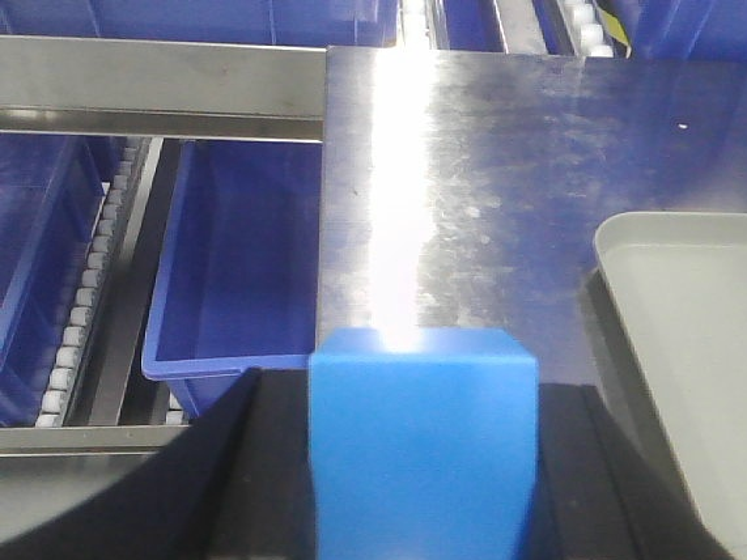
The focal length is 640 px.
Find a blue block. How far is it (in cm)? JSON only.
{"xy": [425, 421], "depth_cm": 9.4}
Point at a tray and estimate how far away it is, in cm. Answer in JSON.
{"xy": [725, 301], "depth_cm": 33.6}
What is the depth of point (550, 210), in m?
0.390
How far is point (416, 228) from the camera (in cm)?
36.8
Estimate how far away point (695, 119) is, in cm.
47.8
